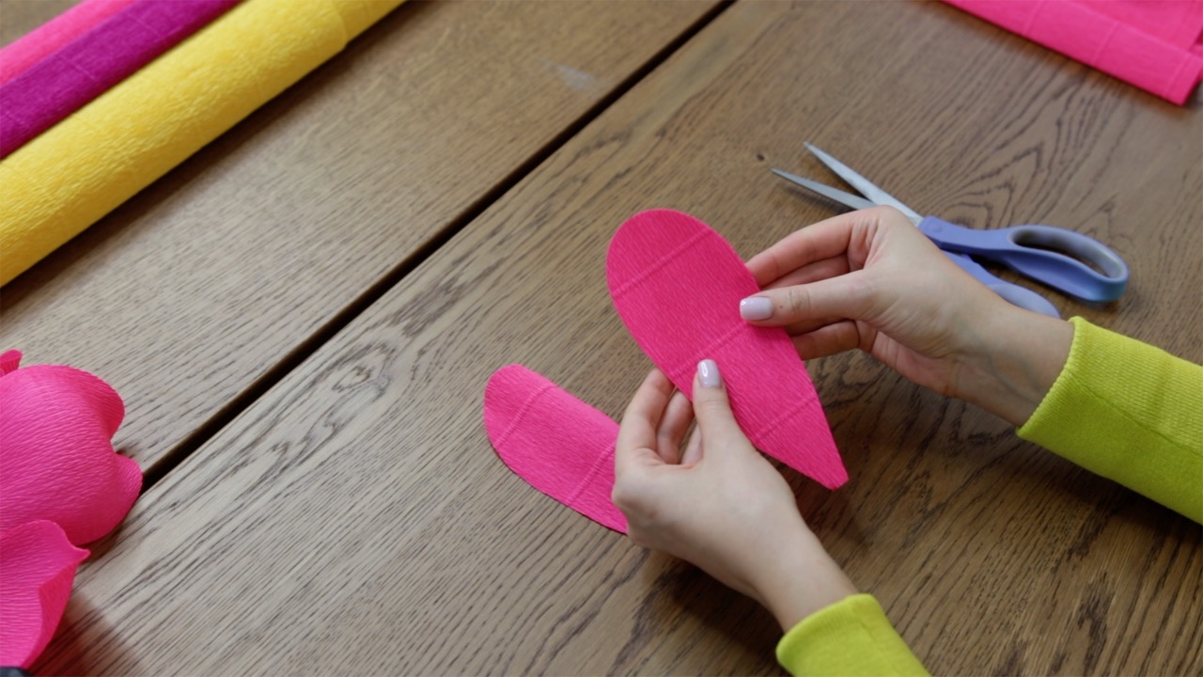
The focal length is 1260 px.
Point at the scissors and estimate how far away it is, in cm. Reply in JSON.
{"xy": [999, 247], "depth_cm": 63.0}
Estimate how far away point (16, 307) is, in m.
0.609
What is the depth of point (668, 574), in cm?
54.2
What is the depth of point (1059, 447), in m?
0.567
